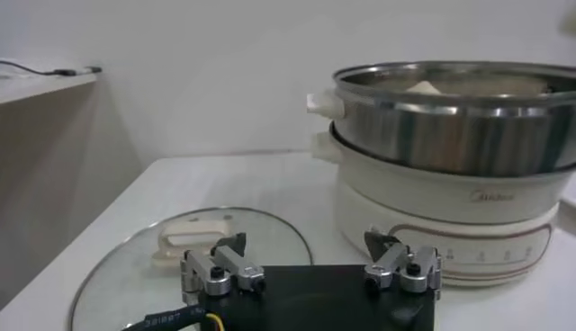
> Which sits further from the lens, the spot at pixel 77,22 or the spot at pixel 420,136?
The farther one is the spot at pixel 77,22.
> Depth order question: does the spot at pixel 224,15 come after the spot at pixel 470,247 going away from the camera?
Yes
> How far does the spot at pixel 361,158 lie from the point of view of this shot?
That's 330 mm.
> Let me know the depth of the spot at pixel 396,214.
Roughly 326 mm.
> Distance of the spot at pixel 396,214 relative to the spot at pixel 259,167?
It's about 382 mm.
